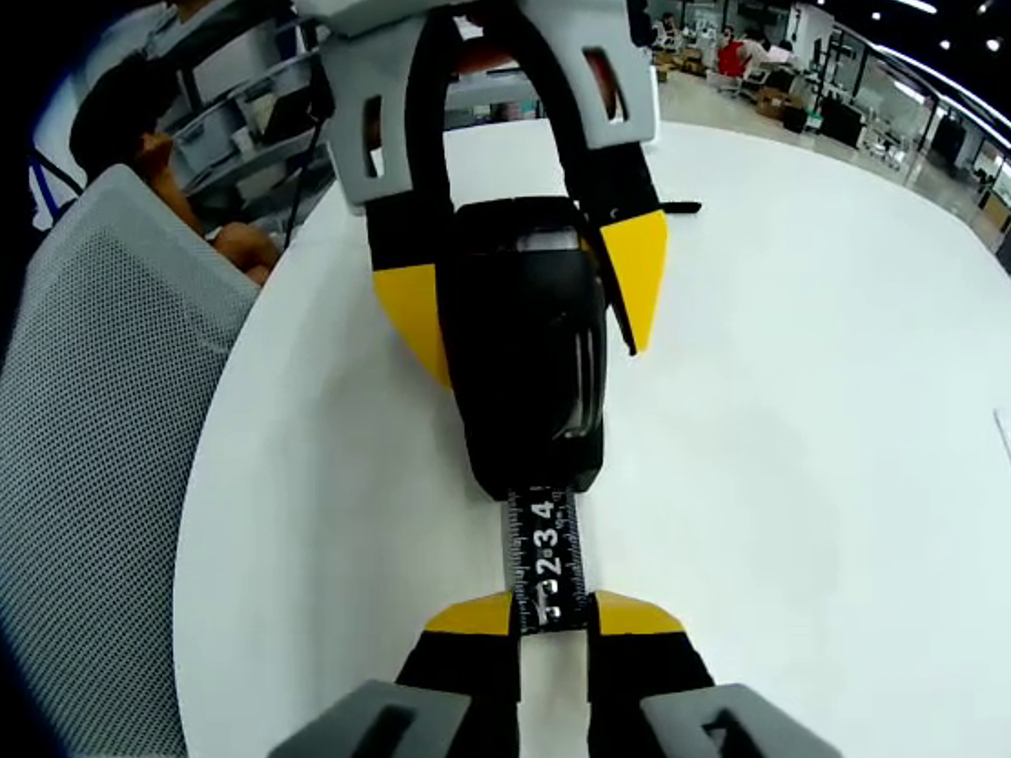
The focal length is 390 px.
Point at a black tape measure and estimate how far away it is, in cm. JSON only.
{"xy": [549, 593], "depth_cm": 11.4}
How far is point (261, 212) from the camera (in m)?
1.012
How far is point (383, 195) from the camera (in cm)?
9.2
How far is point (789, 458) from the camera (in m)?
0.147
